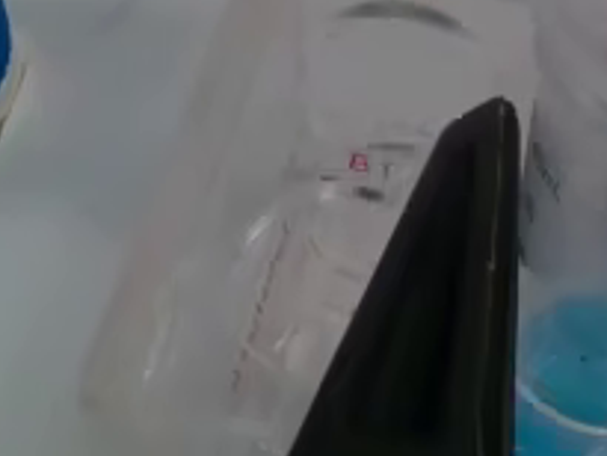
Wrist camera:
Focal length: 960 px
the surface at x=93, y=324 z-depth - 20.6 cm.
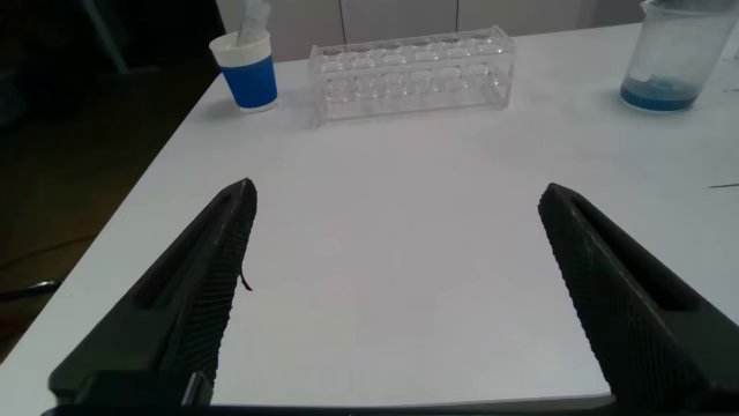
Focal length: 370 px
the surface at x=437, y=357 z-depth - 23.2 cm.
